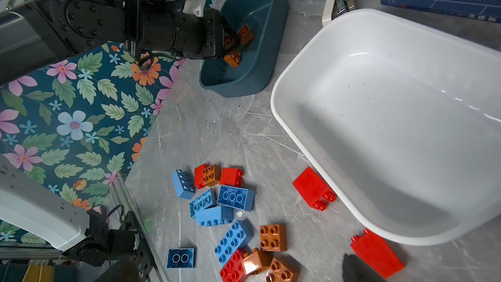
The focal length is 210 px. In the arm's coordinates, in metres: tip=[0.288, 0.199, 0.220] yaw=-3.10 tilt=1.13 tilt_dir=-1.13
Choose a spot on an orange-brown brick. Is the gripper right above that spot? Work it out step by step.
Orange-brown brick: pixel (272, 233)
Spot straight below the gripper: (352, 267)
Offset right in the image: about -0.086 m
Offset up in the image: about 0.041 m
Image right, in the arm's axes = (cos(yaw), sin(yaw)) = (cos(-3.10), sin(-3.10)) = (-0.999, -0.042)
Image up, in the arm's axes = (-sin(yaw), cos(yaw)) = (0.042, -0.999)
Move = offset right * image right + offset up * image up = -0.086 * (-0.999, -0.042) + 0.041 * (0.042, -0.999) = (0.088, -0.037) m
Goal = tip + move = (0.288, 0.199) + (0.088, -0.037) = (0.376, 0.162) m
Length of the move = sqrt(0.088^2 + (-0.037)^2) = 0.095 m
Lined up (within 0.02 m)? 0.095 >= 0.02, so no
